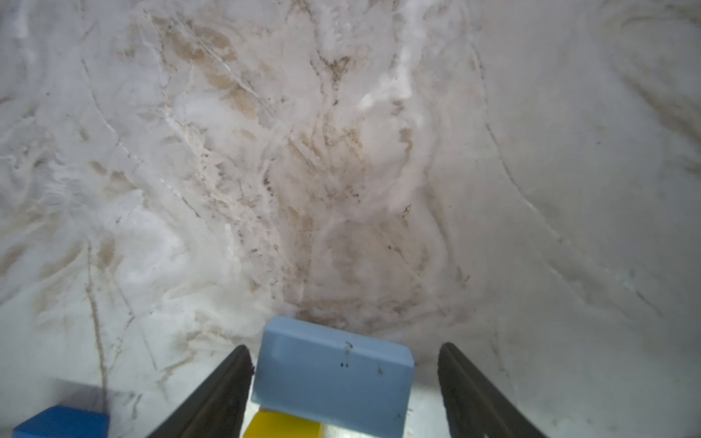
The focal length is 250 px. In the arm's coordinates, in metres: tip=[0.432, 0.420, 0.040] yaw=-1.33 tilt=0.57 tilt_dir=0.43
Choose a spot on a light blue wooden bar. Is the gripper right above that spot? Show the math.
Light blue wooden bar: pixel (333, 375)
Where the gripper would land: (343, 353)
Gap right in the picture ≈ -0.005 m
Gap up in the picture ≈ -0.008 m
Picture right, in the arm's axes = (cos(yaw), sin(yaw)) = (cos(-1.33), sin(-1.33)) = (0.238, -0.971)
Picture up, in the arm's axes = (-sin(yaw), cos(yaw)) = (0.971, 0.238)
Move = gap right × picture right + gap up × picture up = -0.005 × (0.238, -0.971) + (-0.008) × (0.971, 0.238) = (-0.009, 0.003) m
New position = tip + move = (0.432, 0.420) + (-0.009, 0.003) = (0.423, 0.423) m
Distance to move = √((-0.009)² + 0.003²) = 0.009 m
Lined up (within 0.02 m)? 0.009 < 0.02, so yes
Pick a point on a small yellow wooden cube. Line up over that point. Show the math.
Small yellow wooden cube: pixel (282, 424)
Where the gripper would land: (343, 353)
Gap right in the picture ≈ -0.028 m
Gap up in the picture ≈ -0.031 m
Picture right, in the arm's axes = (cos(yaw), sin(yaw)) = (cos(-1.33), sin(-1.33)) = (0.238, -0.971)
Picture up, in the arm's axes = (-sin(yaw), cos(yaw)) = (0.971, 0.238)
Move = gap right × picture right + gap up × picture up = -0.028 × (0.238, -0.971) + (-0.031) × (0.971, 0.238) = (-0.037, 0.020) m
New position = tip + move = (0.432, 0.420) + (-0.037, 0.020) = (0.395, 0.440) m
Distance to move = √((-0.037)² + 0.020²) = 0.042 m
Already lined up (within 0.02 m)? 0.042 ≥ 0.02, so no
